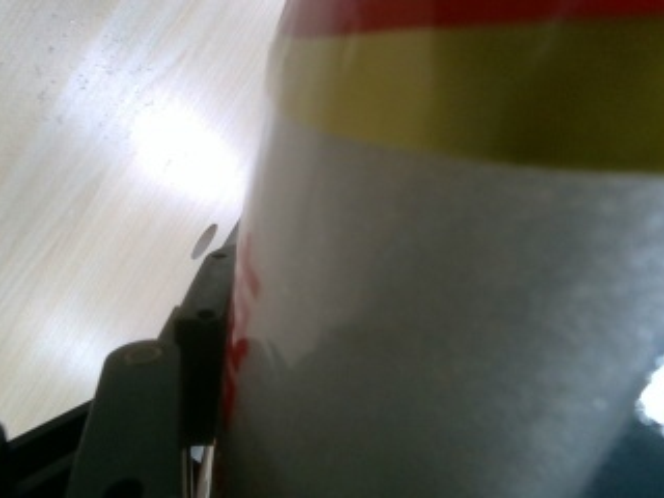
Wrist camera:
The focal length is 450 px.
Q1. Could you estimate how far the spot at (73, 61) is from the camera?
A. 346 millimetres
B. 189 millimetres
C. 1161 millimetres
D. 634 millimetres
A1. B

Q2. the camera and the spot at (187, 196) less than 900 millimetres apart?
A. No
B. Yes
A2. B

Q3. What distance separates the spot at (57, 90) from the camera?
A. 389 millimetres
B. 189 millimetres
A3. B

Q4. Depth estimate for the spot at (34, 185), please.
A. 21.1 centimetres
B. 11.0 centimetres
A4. A

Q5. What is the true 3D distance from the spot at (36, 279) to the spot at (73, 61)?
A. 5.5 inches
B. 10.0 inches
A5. A

